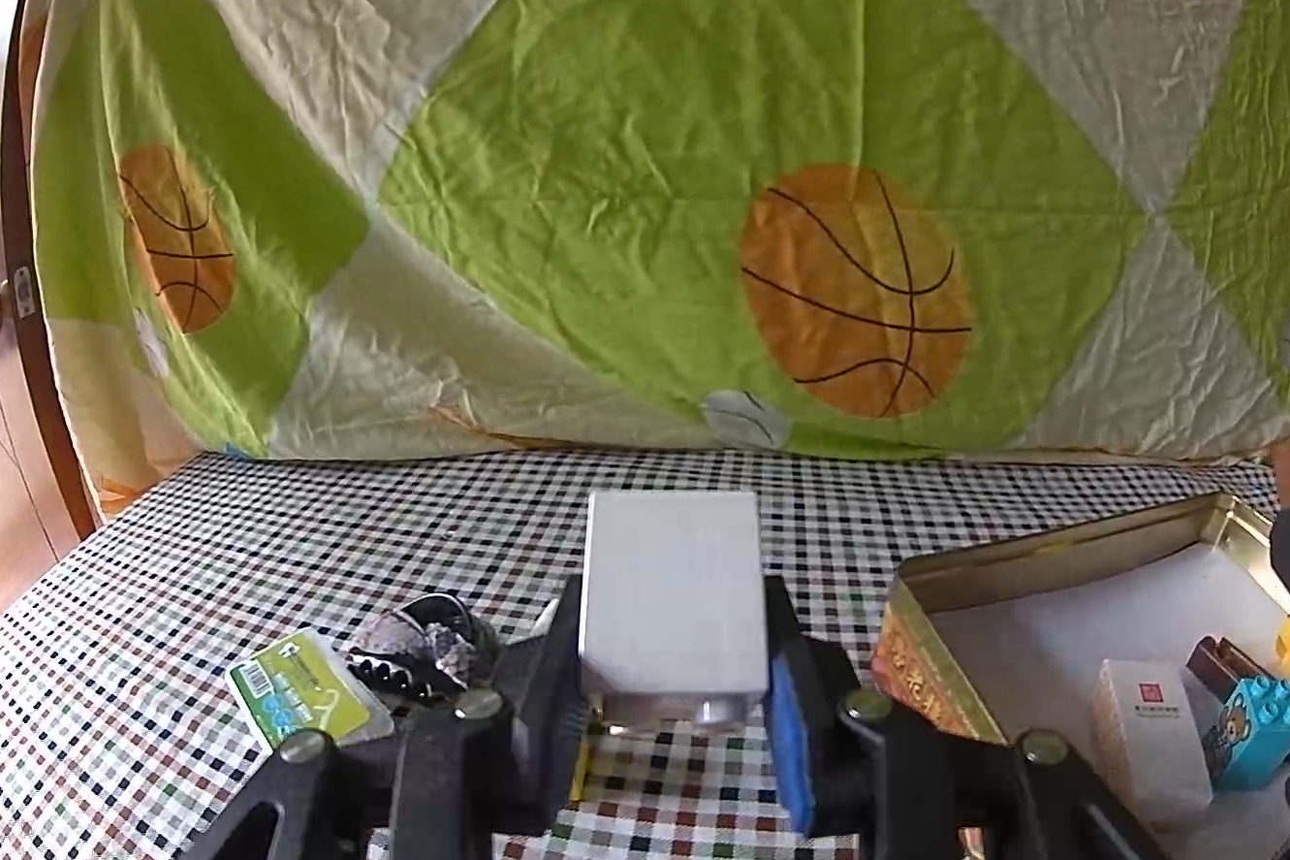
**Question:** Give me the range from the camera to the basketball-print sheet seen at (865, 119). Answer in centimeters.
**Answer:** The basketball-print sheet seen at (865, 119) sits about 30 cm away.

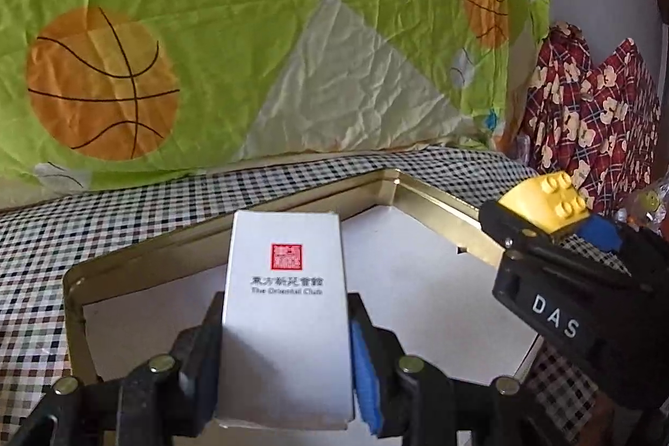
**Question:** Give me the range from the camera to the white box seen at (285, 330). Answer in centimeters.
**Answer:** The white box seen at (285, 330) sits about 10 cm away.

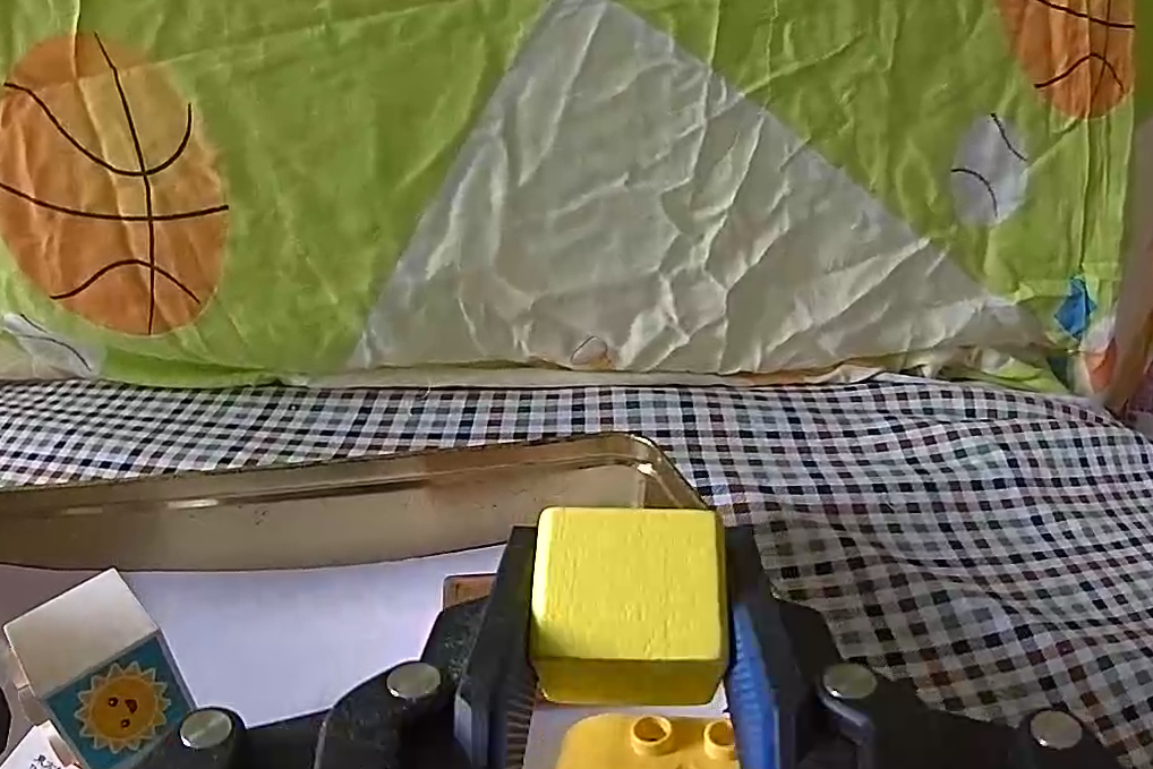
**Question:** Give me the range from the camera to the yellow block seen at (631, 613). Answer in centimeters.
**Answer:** The yellow block seen at (631, 613) sits about 10 cm away.

